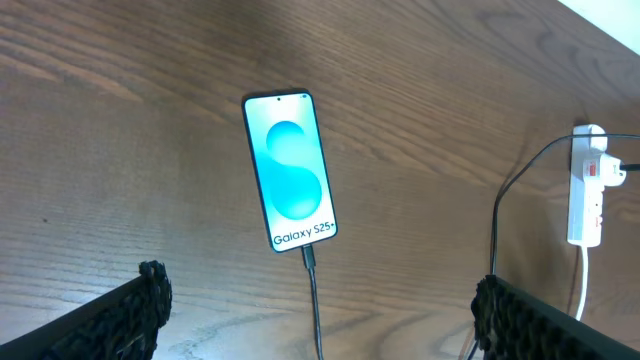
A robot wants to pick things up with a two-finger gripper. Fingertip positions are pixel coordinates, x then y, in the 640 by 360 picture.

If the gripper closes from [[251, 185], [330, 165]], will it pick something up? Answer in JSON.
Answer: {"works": true}

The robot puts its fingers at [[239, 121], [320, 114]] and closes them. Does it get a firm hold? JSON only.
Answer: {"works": false, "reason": "off_balance"}

